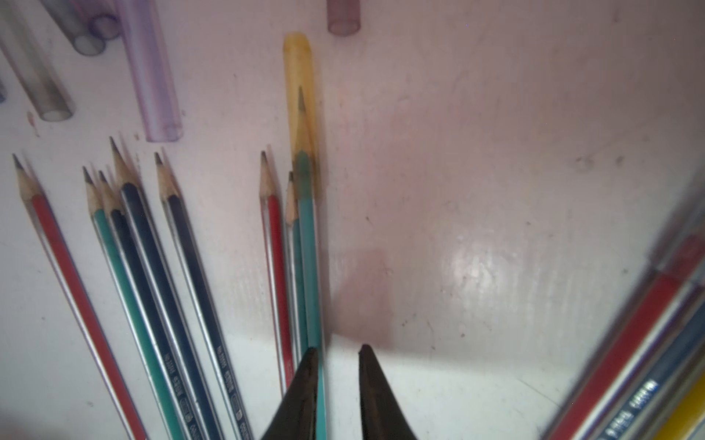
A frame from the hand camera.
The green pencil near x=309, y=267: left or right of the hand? left
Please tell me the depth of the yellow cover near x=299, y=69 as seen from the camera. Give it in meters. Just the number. 0.084
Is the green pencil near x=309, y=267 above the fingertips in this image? yes
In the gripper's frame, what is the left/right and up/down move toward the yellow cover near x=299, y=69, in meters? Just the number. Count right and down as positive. [-0.015, -0.093]
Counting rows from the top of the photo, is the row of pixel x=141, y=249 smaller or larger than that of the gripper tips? smaller
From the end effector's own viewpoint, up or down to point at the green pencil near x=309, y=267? up
